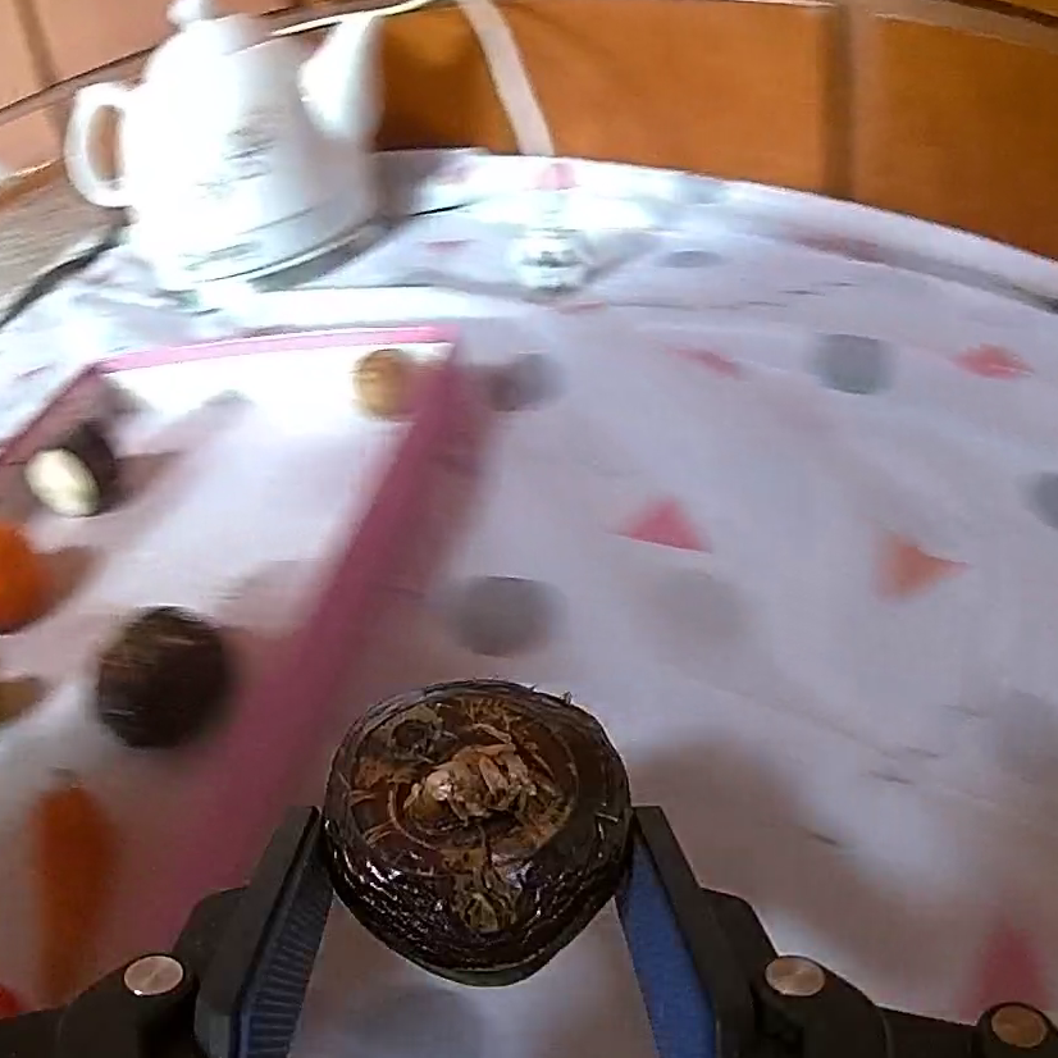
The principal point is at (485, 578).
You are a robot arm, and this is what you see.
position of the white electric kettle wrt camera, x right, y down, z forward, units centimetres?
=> (-12.4, -25.5, 36.1)
